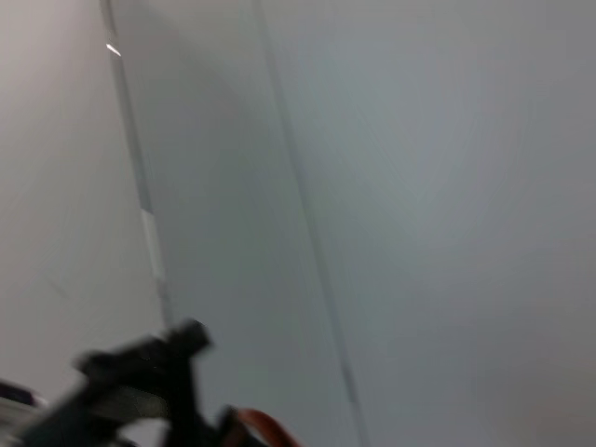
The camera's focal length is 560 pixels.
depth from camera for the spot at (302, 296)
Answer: 73 centimeters
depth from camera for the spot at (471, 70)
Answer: 54 centimeters
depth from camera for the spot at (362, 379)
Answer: 66 centimeters
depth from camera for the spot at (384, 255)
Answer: 63 centimeters
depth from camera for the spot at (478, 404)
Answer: 56 centimeters
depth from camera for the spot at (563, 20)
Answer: 48 centimeters
